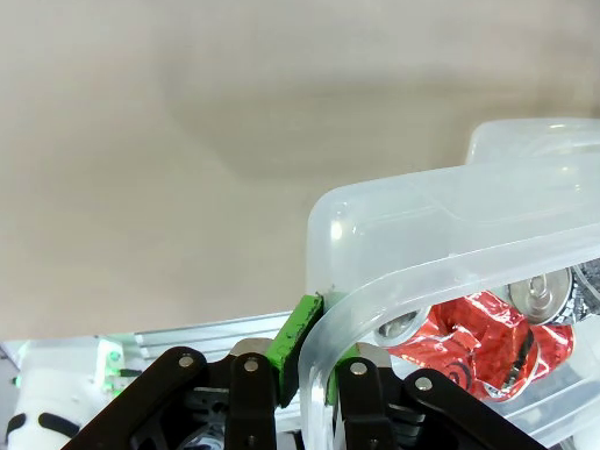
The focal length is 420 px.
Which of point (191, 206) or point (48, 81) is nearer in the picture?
point (48, 81)

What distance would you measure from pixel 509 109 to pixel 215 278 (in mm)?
331

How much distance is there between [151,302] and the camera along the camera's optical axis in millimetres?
402

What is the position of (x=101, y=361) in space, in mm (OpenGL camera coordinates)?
(-290, -201, -550)

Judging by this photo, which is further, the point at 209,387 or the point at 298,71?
the point at 298,71

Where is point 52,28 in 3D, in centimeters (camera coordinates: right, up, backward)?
(-18.5, 14.6, -25.3)

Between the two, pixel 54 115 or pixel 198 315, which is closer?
pixel 54 115

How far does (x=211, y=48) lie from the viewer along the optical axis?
290 mm

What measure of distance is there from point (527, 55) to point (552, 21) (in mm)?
49

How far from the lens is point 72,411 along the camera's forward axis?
1.488 feet

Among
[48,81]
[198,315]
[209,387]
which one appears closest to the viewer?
[209,387]

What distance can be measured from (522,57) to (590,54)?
0.336 feet

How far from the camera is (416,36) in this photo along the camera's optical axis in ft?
1.03

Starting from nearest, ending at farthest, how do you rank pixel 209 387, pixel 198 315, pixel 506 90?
pixel 209 387
pixel 506 90
pixel 198 315

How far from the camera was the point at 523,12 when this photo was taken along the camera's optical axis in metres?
0.32

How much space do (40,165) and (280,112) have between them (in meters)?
0.21

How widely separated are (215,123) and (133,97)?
69 millimetres

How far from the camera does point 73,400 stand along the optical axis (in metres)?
0.47

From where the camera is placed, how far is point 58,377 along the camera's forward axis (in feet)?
1.58

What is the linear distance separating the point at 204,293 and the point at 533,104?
382 millimetres

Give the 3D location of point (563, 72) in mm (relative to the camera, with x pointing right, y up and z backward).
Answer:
(272, 155, -355)

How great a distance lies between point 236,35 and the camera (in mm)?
289

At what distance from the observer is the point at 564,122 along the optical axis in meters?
0.37
